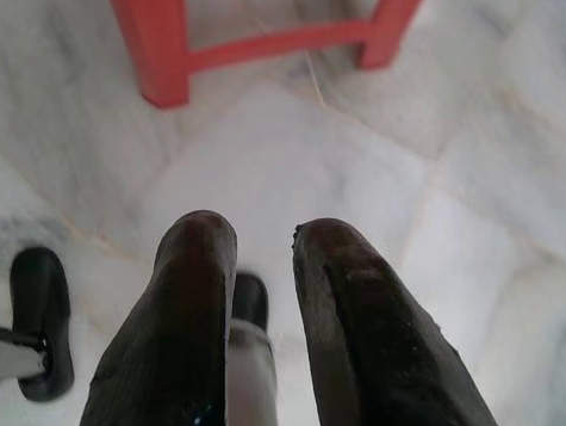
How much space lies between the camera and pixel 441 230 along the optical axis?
0.67 m

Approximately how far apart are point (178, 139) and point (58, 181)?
0.556ft

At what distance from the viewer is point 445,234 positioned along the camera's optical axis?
26.27 inches

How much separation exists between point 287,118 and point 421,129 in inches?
7.37

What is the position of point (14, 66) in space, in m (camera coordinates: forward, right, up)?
(0.619, -0.363, 0.198)

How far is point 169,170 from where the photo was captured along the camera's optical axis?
0.63 m

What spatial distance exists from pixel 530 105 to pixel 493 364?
0.36 metres

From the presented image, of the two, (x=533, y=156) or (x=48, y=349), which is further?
(x=533, y=156)

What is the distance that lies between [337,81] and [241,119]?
0.14 metres

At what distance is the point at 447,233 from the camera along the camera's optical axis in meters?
0.67

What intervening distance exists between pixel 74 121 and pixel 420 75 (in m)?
0.48

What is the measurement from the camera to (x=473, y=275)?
67.1 cm

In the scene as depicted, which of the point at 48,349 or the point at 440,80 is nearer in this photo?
the point at 48,349

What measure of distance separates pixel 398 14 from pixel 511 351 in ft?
1.53

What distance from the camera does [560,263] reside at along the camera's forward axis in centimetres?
68.4

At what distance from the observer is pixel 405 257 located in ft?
2.17

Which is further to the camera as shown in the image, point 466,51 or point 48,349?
point 466,51

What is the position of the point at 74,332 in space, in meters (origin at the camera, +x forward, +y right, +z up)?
(0.622, -0.278, -0.159)

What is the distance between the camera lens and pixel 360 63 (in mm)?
642

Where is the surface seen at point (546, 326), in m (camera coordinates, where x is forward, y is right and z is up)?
(0.680, 0.355, -0.153)

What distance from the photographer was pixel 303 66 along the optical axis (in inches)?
25.87
